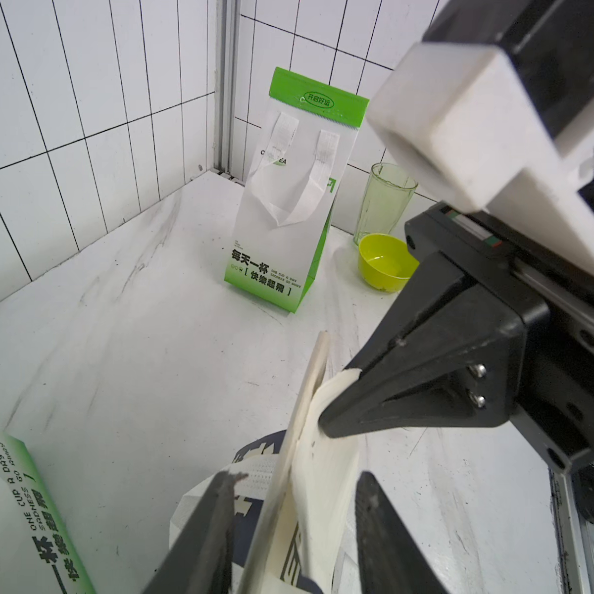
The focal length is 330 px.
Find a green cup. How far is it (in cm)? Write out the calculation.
Pixel: (392, 186)
Opposite edges: (363, 200), (403, 211)
Size in the image = √((403 - 363)² + (211 - 200)²) = 41 px
Physical size ≈ 6.9 cm
Depth = focal length × physical size / size in the image = 330 × 6.9 / 41 = 55.5 cm
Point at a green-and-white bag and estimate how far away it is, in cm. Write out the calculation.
Pixel: (316, 114)
Opposite edges: (246, 177), (332, 204)
Size in the image = √((332 - 246)² + (204 - 177)²) = 90 px
Physical size ≈ 11.8 cm
Depth = focal length × physical size / size in the image = 330 × 11.8 / 90 = 43.3 cm
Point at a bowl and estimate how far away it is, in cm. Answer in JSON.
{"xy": [388, 261], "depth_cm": 61.0}
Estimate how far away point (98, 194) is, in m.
0.511
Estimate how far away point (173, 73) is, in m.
0.554
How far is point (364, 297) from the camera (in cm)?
55.3
